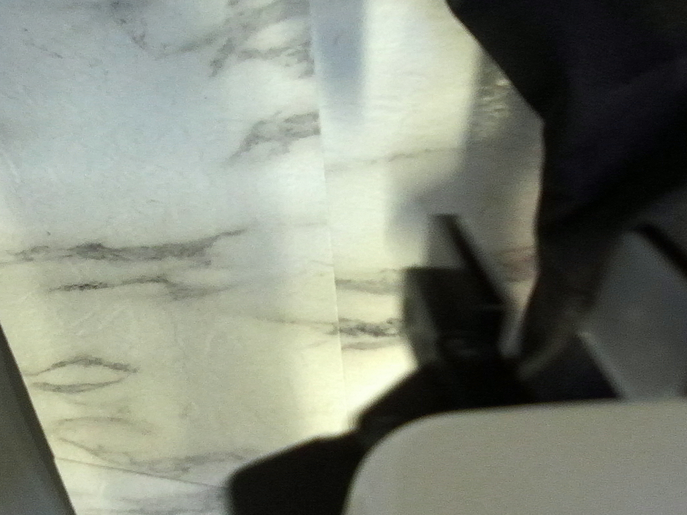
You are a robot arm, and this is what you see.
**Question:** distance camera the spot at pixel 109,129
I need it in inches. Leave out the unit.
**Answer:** 8.5

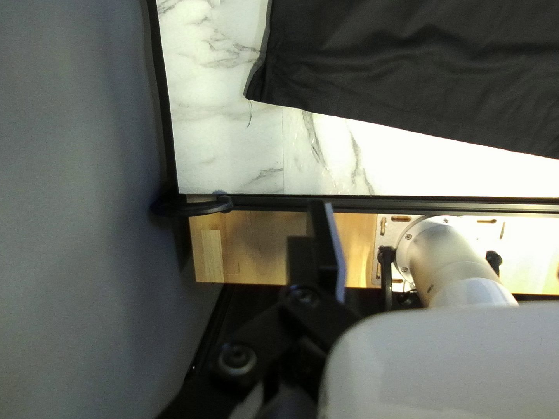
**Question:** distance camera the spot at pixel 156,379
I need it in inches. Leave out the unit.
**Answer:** 25.1

